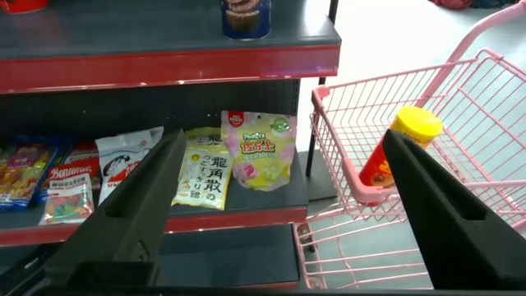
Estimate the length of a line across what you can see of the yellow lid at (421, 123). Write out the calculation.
Physical size: about 6.5 cm
Opposite edges: (401, 108), (437, 135)
Apparent size = sqrt((437 - 401)^2 + (135 - 108)^2) = 45 px
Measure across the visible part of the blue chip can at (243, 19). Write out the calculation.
Physical size: about 6.0 cm
Opposite edges: (222, 19), (269, 19)
Apparent size = 269 - 222 = 47 px
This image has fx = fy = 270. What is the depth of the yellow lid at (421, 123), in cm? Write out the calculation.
Depth = focal length * physical size / apparent size = 270 * 6.5 / 45 = 39.0 cm
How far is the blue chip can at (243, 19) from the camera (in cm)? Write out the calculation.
Depth = focal length * physical size / apparent size = 270 * 6.0 / 47 = 34.5 cm
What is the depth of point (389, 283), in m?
1.031
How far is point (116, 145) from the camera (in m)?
0.725
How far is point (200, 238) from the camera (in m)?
1.010
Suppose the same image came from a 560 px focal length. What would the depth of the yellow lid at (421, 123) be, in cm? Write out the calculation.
Depth = focal length * physical size / apparent size = 560 * 6.5 / 45 = 80.9 cm
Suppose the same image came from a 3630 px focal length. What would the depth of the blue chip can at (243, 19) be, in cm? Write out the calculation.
Depth = focal length * physical size / apparent size = 3630 * 6.0 / 47 = 463.4 cm
